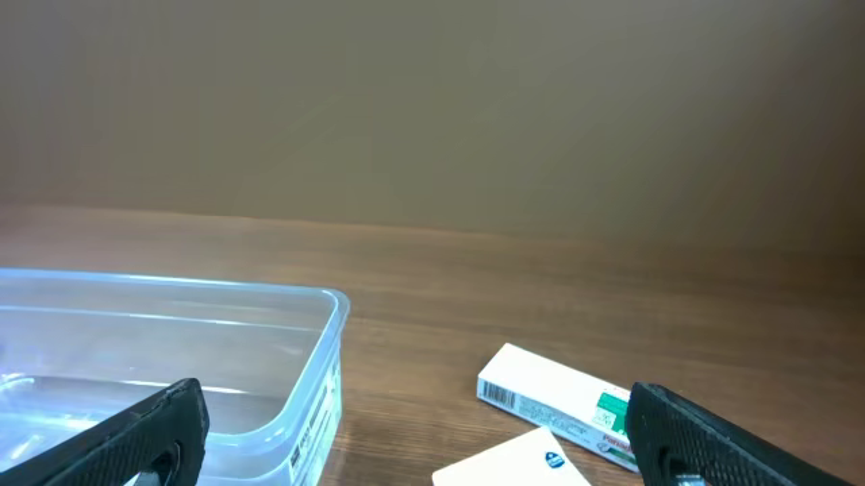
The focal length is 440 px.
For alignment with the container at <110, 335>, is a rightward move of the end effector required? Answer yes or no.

no

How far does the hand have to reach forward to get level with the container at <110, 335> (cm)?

approx. 19.7 centimetres

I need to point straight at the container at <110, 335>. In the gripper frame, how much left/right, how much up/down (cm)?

24.3 centimetres to the left, 13.1 centimetres down

